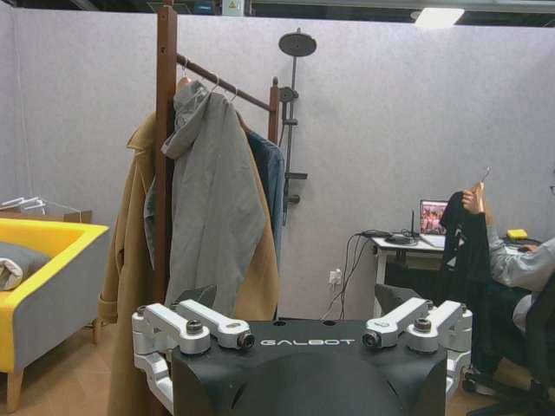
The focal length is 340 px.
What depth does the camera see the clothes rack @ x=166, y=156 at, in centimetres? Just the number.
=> 91
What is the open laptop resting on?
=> The laptop is on a white desk.
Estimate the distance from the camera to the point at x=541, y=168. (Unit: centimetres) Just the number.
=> 238
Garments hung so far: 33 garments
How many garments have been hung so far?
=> So far, 33 garments have been hung.
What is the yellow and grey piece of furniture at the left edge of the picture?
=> It is an armchair or sofa.
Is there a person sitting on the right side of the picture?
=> Yes, there is.
